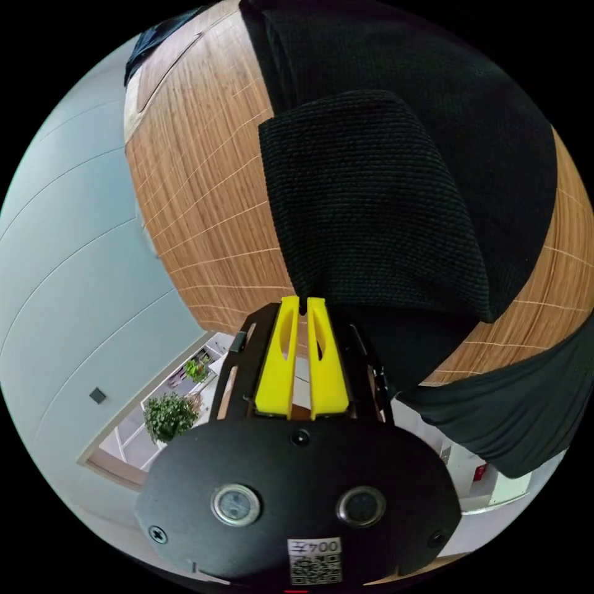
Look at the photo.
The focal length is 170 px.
Input: Work out how far the spot at pixel (219, 195) is from the camera's viewpoint. Use inches. Reply in plain English.
Output: That's 10.2 in.
Input: Where along the depth axis is the spot at pixel (259, 202), counting from the camera? Use inches. Reply in plain English.
Output: The spot at pixel (259, 202) sits about 9.0 in away.
Input: Quick one: depth of the spot at pixel (179, 182)? Use inches. Reply in plain English.
Output: Depth: 11.2 in.
